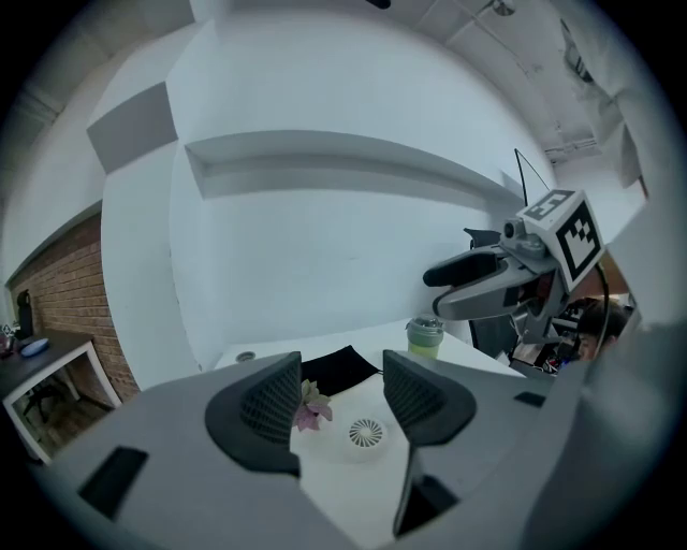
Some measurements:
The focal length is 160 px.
Quick one: depth of point x=239, y=174 in meters? -> 0.530 meters
Quick one: depth of point x=236, y=214 in meters? -> 0.550 meters
Quick one: depth of point x=331, y=235 in meters? -> 0.651 meters
Quick one: depth of point x=455, y=197 in meters? -> 0.802 meters
Quick one: depth of point x=334, y=203 in meters? -> 0.639 meters
Quick one: depth of point x=418, y=171 in meters? -> 0.720 meters
What distance separates point x=236, y=214 from point x=455, y=197 in meters? -> 1.146 meters
In three-dimensional space, how far apart are point x=359, y=302 and point x=334, y=203 in meters? -> 0.439 meters
